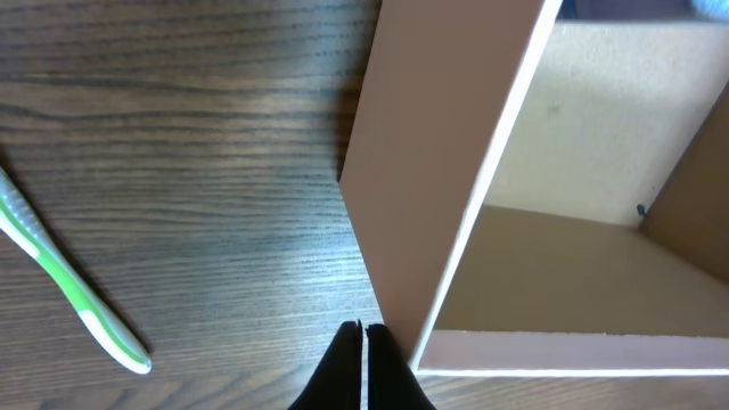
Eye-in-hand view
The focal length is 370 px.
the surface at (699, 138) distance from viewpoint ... 193mm.
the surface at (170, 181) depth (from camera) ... 156mm.
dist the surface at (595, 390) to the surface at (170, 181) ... 342mm.
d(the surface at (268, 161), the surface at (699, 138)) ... 222mm.
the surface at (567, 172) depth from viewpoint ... 186mm.
